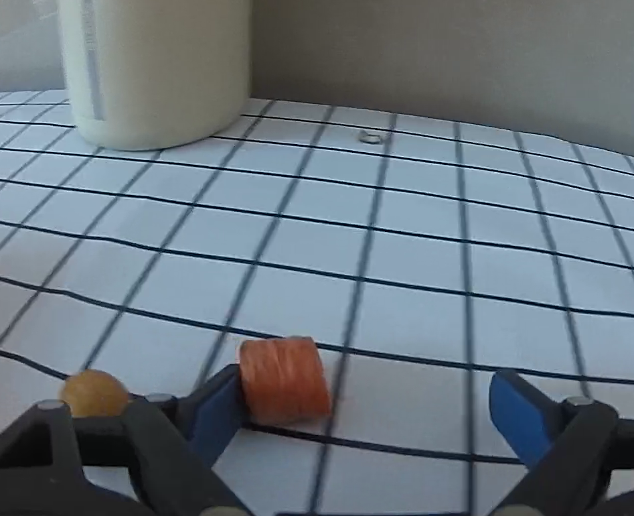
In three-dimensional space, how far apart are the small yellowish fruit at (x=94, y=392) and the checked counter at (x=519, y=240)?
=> About 206 millimetres.
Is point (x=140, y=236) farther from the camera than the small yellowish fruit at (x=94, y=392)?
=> Yes.
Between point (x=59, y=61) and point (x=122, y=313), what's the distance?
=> About 351 millimetres.
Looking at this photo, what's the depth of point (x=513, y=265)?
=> About 224 millimetres.
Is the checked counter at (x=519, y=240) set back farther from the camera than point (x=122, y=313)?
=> Yes.
